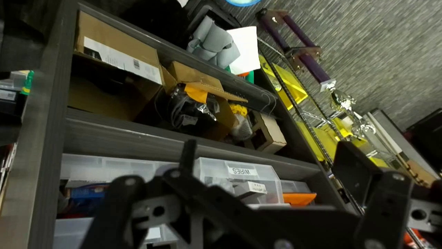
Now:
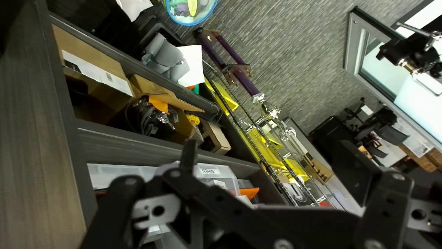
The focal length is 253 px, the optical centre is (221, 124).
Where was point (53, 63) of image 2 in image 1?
[61, 50]
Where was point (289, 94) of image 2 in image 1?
[379, 82]
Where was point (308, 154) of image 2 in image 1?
[402, 154]
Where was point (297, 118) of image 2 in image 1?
[390, 109]
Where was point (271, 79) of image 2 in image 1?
[354, 63]
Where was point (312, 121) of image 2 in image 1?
[411, 114]
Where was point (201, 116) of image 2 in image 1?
[250, 107]
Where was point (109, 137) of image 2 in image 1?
[108, 128]
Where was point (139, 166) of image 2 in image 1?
[154, 162]
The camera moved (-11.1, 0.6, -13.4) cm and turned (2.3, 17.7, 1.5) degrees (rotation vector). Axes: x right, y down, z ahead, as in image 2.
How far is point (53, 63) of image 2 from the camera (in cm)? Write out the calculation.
In image 1: (61, 50)
Lens distortion: small
With the camera's turn undone = (61, 50) rotated by (-2.3, -17.7, -1.5) degrees = (-80, 46)
Shift in x = -80 - 53 = -133 px
Pixels from centre = -80 - 221 = -301 px
Depth = (focal length × move right - pixels from centre × move ahead) / shift = (253 × (-11.1) - (-301) × (-13.4)) / (-133) = (-2808.3 - 4033.4) / (-133) = -6841.7 / (-133) = 51.4 cm
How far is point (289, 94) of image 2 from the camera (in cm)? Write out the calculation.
In image 1: (379, 82)
Lens distortion: small
With the camera's turn undone = (379, 82) rotated by (-2.3, -17.7, -1.5) degrees = (284, 94)
Shift in x = 284 - 289 = -5 px, too small to triangulate
Depth ≈ 363.3 cm
